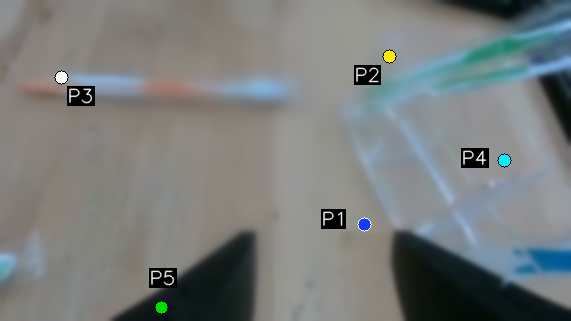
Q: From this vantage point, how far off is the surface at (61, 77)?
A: The surface at (61, 77) sits 27 centimetres from the camera.
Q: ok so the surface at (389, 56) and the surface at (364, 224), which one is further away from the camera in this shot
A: Checking the surface at (389, 56) against the surface at (364, 224), the farther from the camera turns out to be the surface at (389, 56).
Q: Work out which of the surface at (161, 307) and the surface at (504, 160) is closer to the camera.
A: Of the surface at (161, 307) and the surface at (504, 160), the camera is closer to the surface at (161, 307).
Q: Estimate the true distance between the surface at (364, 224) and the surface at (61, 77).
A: The vector from the surface at (364, 224) to the surface at (61, 77) has a length of 23 centimetres.
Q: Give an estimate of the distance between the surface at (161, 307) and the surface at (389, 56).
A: Going straight from the surface at (161, 307) to the surface at (389, 56) covers 37 centimetres.
